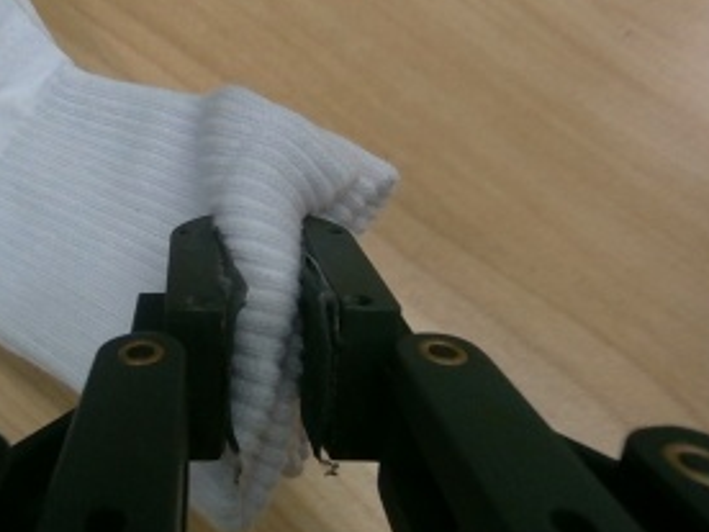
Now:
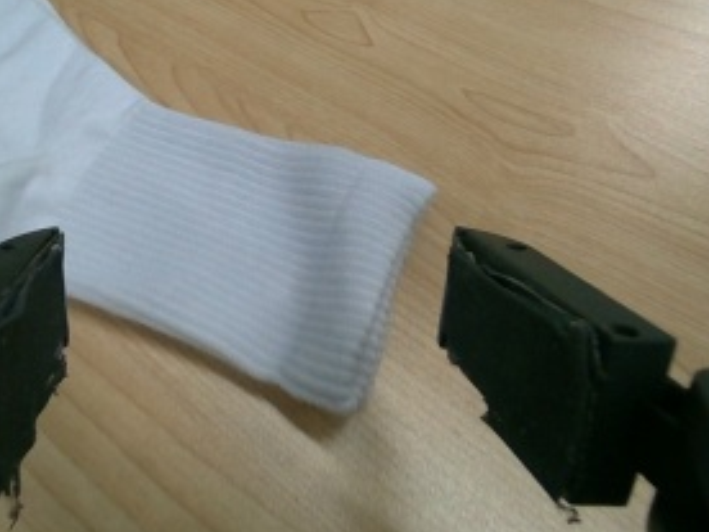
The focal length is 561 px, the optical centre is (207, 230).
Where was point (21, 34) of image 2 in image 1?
moved
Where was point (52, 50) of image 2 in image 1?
moved
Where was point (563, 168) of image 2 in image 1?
out of view
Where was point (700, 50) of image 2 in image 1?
out of view
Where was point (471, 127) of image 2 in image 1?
out of view
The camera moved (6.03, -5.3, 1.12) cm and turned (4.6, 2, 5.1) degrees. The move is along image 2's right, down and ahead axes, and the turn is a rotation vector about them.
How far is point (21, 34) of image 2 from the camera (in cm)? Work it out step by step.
Match in image 1: it moved, so can't triangulate
Depth ~ 21.9 cm
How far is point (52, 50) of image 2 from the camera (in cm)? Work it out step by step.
Match in image 1: it moved, so can't triangulate
Depth ~ 21.1 cm
